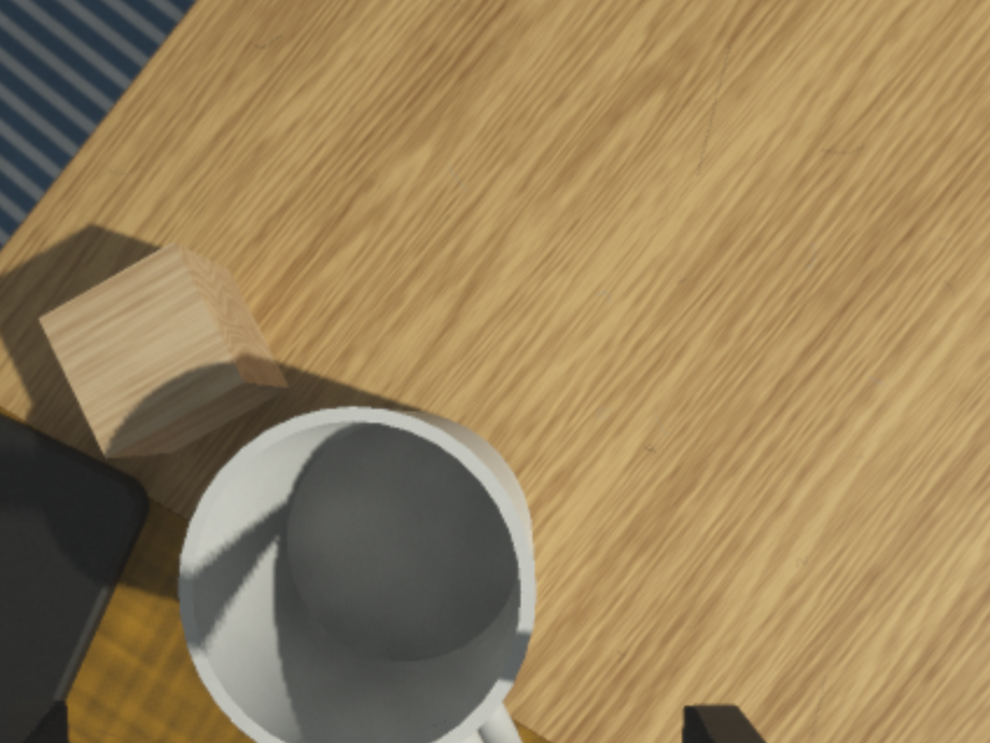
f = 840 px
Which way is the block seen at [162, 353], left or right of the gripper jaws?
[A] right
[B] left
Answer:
[B] left
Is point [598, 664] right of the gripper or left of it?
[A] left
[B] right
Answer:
[B] right
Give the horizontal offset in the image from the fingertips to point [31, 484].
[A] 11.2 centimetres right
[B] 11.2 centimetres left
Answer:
[B] 11.2 centimetres left
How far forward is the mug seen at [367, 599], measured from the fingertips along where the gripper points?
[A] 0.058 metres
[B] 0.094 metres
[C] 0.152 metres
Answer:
[B] 0.094 metres
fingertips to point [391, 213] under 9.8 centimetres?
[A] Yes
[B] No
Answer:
[B] No
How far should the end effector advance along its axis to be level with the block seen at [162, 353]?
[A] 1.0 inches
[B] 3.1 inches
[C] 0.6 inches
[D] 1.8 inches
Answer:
[B] 3.1 inches
